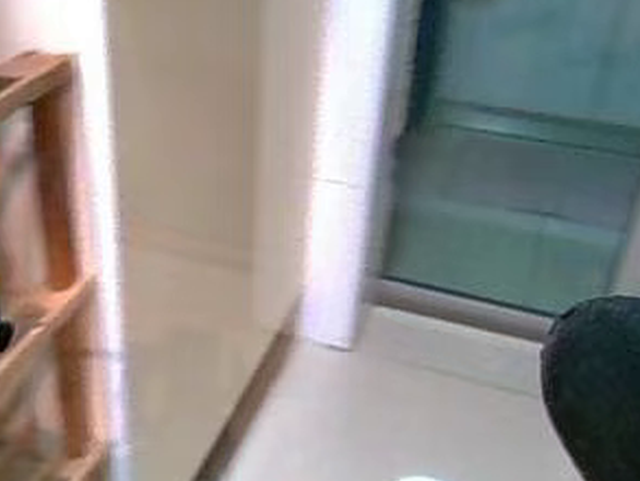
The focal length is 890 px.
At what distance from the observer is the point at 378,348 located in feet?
4.30

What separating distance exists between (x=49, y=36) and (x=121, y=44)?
0.05m

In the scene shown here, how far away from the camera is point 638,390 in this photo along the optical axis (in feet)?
0.29

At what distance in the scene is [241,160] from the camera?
867mm

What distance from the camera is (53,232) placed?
61.6 centimetres

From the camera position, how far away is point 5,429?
0.70 metres

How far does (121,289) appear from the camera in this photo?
2.133 ft

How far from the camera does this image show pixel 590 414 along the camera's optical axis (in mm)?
96

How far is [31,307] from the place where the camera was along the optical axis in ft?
2.09

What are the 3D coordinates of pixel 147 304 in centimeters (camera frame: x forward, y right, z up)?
(70.9, -14.0, -5.2)

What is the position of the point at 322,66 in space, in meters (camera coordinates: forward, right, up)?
(1.085, 0.001, 0.212)

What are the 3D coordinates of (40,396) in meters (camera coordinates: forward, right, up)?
(0.703, -0.228, -0.128)

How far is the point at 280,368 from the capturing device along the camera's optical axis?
1.25 metres
